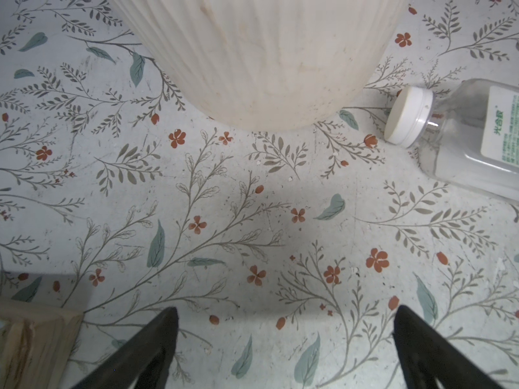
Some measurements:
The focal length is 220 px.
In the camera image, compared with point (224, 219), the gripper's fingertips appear lower.
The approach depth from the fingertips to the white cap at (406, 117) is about 10 centimeters.
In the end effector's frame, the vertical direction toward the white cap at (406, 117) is up.
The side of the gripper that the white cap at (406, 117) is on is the right.
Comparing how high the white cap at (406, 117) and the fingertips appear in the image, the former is higher.
